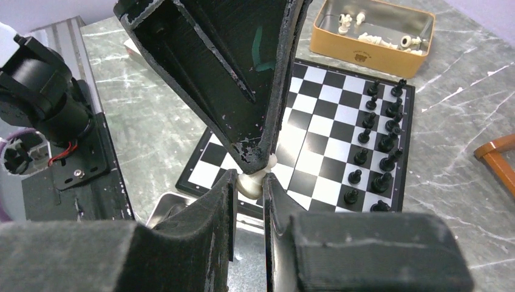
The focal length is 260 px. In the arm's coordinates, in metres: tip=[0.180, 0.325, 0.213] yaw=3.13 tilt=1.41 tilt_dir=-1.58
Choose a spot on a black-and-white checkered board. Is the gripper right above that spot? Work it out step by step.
Black-and-white checkered board: pixel (326, 112)
Going straight down, the gripper lands at: (252, 177)
Offset right in the image ≈ 0.099 m
Offset up in the image ≈ 0.186 m
Image right, in the arm's axes = (cos(yaw), sin(yaw)) = (cos(3.13), sin(3.13)) = (-1.000, 0.012)
Image up, in the arm's axes = (-sin(yaw), cos(yaw)) = (-0.012, -1.000)
Move = offset right · image right + offset up · image up = 0.099 · (-1.000, 0.012) + 0.186 · (-0.012, -1.000) = (-0.101, -0.185) m
Target = tip + move = (0.180, 0.325) + (-0.101, -0.185) = (0.079, 0.140) m
Length of the move = √((-0.101)² + (-0.185)²) = 0.211 m
Lined up (within 0.02 m)? 0.211 ≥ 0.02, so no
